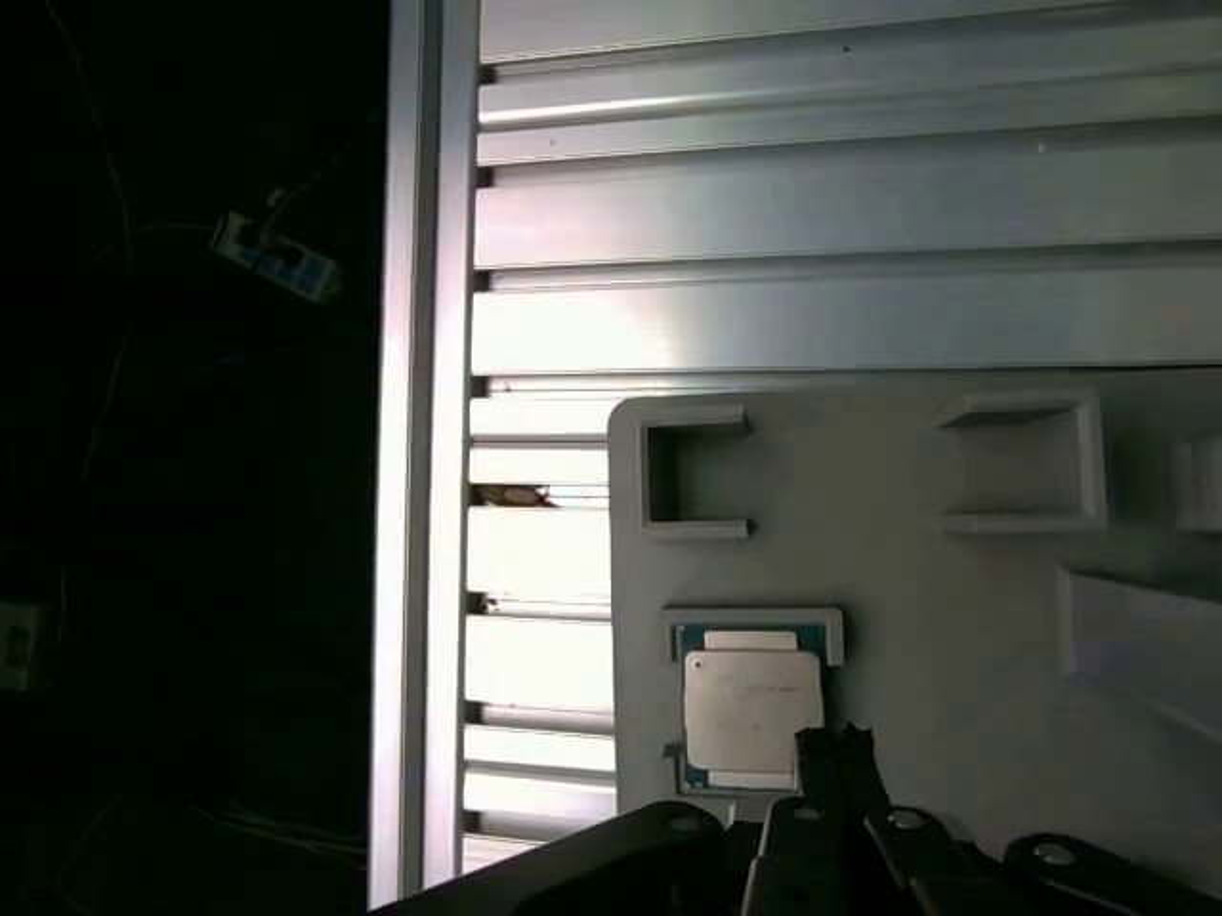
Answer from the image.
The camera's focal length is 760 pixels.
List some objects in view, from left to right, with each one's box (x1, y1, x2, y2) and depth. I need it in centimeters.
- white power strip: [210, 212, 340, 303]; 115.8 cm
- gray plastic tray: [609, 370, 1222, 893]; 22.7 cm

